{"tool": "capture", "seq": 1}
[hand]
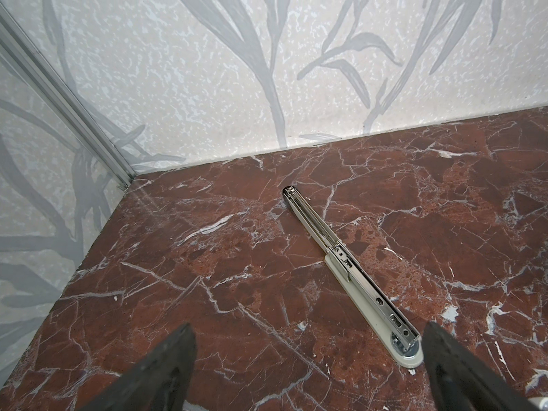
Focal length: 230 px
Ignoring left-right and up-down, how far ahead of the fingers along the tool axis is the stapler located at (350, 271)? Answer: around 15.9 cm
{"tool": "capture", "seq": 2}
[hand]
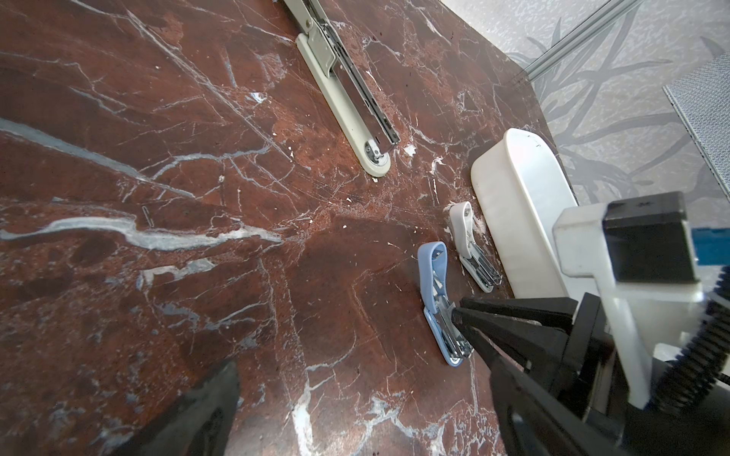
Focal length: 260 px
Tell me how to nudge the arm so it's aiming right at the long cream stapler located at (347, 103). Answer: left by 1.3 cm, up by 7.6 cm
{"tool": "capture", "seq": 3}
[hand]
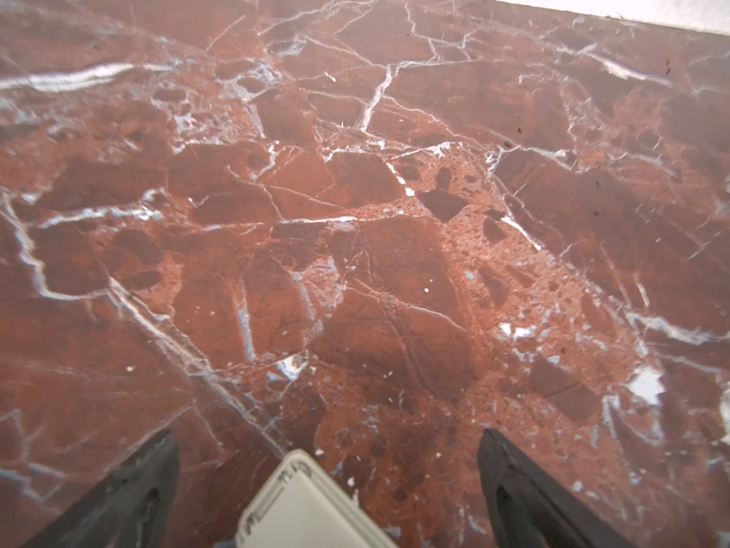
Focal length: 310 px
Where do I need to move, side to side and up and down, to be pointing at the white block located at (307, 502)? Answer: left by 0.5 cm, down by 0.6 cm
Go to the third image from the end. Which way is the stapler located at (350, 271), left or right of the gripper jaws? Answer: right
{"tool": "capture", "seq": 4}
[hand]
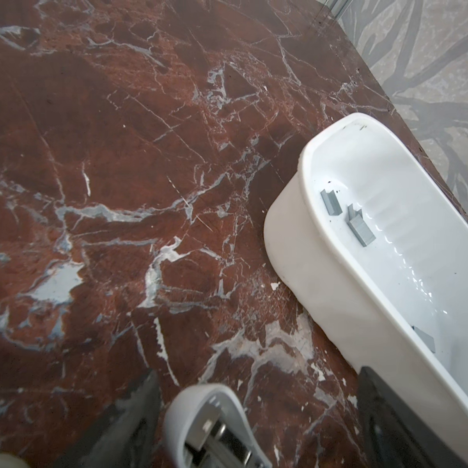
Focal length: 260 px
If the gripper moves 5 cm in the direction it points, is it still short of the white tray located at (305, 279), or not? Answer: yes
